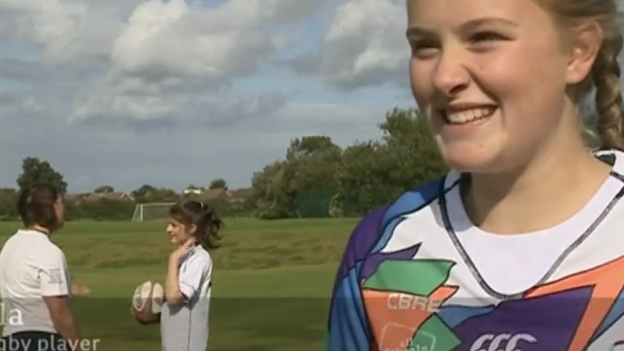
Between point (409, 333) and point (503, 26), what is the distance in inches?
13.3

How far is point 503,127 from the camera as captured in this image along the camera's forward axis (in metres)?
1.06

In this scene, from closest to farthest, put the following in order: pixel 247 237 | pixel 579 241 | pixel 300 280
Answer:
pixel 579 241 < pixel 247 237 < pixel 300 280

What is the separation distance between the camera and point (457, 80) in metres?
1.04

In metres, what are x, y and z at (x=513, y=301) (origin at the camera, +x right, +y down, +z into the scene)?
(0.20, 0.13, 1.06)

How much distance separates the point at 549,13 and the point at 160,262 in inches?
401

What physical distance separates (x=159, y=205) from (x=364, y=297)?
493 centimetres

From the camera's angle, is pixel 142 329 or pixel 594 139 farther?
pixel 142 329

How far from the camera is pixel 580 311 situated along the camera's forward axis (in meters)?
1.04

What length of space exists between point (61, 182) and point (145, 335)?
4.58 metres

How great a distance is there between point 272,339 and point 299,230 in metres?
1.46

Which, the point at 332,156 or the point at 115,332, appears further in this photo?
the point at 115,332

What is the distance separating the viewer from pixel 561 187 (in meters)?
1.10

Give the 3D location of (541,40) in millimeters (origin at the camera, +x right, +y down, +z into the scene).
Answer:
(237, -139, 1070)

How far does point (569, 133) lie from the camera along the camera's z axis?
1.12m

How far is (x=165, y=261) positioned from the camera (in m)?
10.1

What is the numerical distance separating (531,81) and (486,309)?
0.24m

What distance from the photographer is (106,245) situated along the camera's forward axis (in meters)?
11.0

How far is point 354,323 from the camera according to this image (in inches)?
45.0

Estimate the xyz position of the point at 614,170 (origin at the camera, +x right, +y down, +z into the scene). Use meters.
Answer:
(0.32, -0.01, 1.10)

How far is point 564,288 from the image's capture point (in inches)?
41.0

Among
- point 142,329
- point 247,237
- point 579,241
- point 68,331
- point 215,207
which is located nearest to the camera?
point 579,241

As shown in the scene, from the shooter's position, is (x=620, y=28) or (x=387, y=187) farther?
(x=387, y=187)
